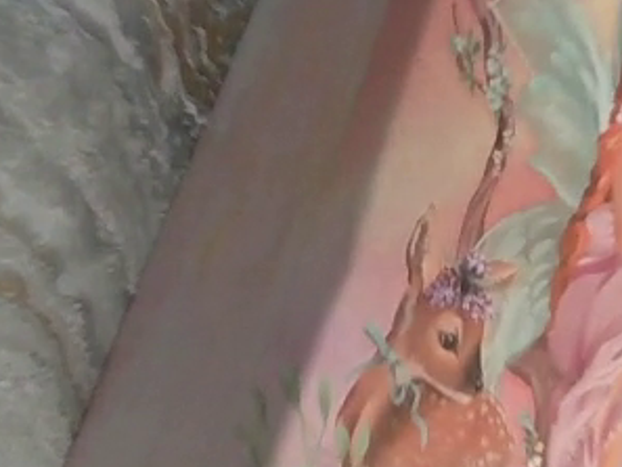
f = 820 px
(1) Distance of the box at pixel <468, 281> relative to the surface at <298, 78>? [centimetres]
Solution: About 6.3 cm.
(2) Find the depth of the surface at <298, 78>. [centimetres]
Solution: Estimated at 18.9 cm.
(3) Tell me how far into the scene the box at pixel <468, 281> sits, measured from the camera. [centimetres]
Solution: Around 16.1 cm.
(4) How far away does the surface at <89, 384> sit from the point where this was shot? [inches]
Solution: It's roughly 8.1 in from the lens.
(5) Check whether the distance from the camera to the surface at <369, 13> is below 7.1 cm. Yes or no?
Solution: no
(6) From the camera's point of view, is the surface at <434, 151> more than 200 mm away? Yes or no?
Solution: no
